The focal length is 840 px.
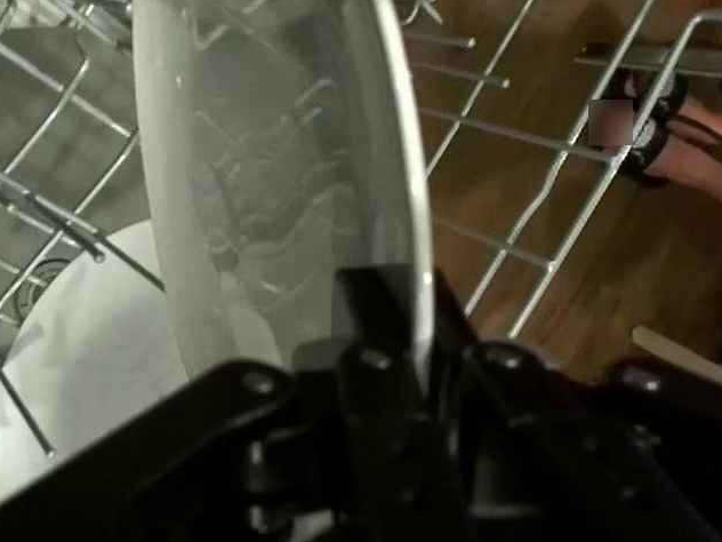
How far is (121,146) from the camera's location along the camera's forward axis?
0.406m

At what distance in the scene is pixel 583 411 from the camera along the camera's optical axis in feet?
0.381

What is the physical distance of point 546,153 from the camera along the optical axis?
1.555 metres

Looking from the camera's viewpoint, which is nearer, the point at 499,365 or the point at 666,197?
the point at 499,365

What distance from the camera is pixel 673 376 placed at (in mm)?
129

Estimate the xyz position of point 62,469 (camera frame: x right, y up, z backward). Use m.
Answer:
(-0.037, -0.024, -0.100)

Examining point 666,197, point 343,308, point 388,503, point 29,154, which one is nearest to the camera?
point 388,503

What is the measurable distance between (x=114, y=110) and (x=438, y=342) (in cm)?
30.4

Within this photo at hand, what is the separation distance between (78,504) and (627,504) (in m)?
0.060

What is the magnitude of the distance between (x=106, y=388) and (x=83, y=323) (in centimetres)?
3.9

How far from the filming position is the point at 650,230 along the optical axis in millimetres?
1818

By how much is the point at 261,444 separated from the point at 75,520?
0.032 meters

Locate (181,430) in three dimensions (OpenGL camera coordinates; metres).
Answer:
(-0.024, -0.021, -0.109)

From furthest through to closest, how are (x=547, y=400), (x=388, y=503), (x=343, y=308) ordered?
(x=343, y=308) > (x=547, y=400) > (x=388, y=503)

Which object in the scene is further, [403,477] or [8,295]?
[8,295]

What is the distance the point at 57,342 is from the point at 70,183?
0.263 ft

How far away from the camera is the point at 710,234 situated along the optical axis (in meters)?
1.941

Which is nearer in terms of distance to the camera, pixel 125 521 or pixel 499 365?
pixel 125 521

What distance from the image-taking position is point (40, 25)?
383mm

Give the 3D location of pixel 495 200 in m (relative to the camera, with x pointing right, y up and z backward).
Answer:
(0.231, 0.124, -1.513)

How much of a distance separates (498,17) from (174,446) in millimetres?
1364

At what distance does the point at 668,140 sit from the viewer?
1635 mm

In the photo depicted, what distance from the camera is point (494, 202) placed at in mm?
1512
